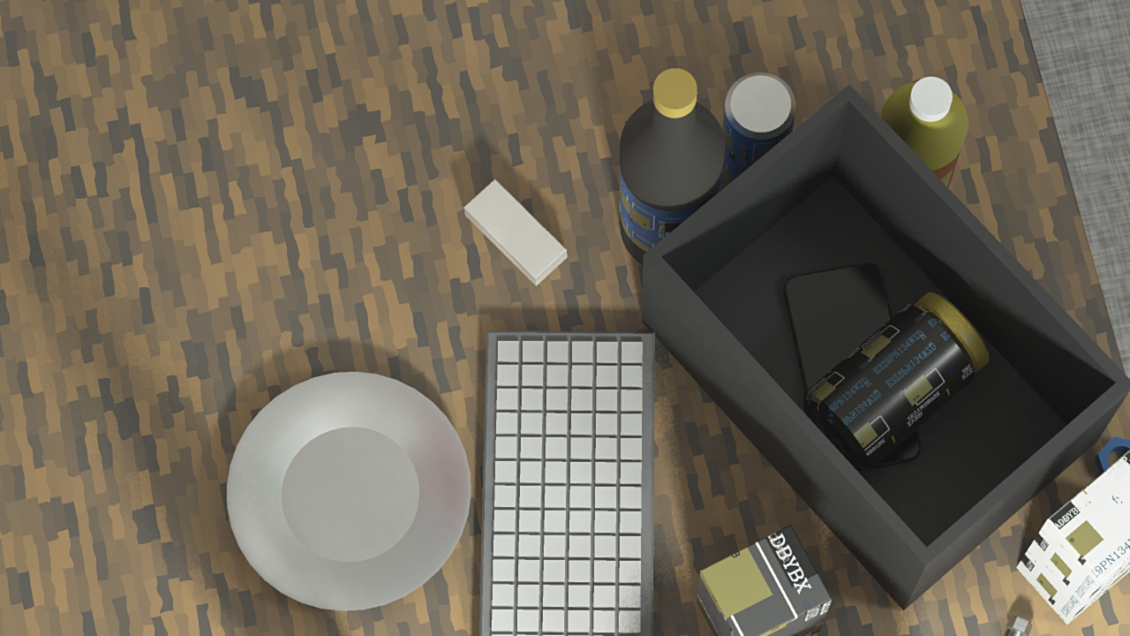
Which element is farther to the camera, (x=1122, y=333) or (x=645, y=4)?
(x=1122, y=333)

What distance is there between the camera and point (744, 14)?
7.687 ft

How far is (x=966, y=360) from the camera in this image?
7.147ft

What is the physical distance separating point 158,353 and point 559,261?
319 millimetres

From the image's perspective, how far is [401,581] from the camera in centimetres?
220.3

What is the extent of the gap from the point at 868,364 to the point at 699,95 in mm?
285

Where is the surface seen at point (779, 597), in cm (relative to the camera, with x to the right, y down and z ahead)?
(15.2, 19.8, 208.0)

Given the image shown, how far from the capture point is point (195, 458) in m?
2.248

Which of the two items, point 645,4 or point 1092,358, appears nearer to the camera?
point 1092,358

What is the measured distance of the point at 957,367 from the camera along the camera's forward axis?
217.7 cm

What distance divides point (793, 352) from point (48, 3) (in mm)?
660

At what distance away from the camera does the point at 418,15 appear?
92.44 inches

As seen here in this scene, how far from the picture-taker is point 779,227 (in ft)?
7.509

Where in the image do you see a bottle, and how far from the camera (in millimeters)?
[667,162], 2079 millimeters

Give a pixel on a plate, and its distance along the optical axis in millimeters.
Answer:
(349, 491), 2234 millimeters

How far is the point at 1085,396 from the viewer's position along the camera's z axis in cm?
215.5

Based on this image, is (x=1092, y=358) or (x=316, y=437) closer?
(x=1092, y=358)

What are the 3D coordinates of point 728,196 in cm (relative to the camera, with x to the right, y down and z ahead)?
(11.9, -8.8, 212.1)

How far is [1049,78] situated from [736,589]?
3.651ft
